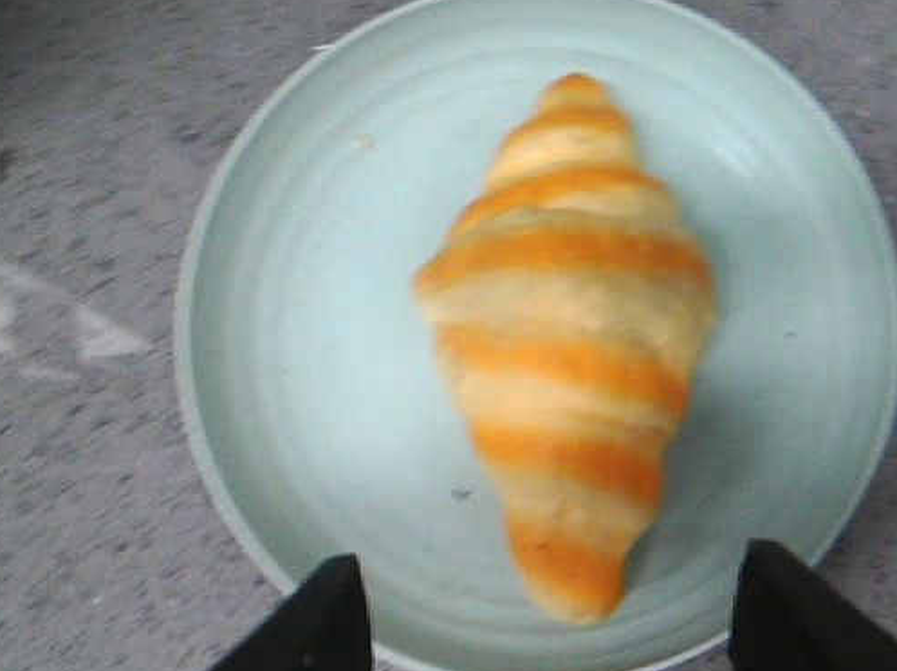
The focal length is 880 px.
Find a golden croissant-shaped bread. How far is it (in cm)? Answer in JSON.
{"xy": [565, 289], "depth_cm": 22.6}
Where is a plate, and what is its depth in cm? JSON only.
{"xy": [329, 442], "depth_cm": 25.9}
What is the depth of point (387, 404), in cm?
26.4
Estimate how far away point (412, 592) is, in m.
0.249
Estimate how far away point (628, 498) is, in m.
0.233
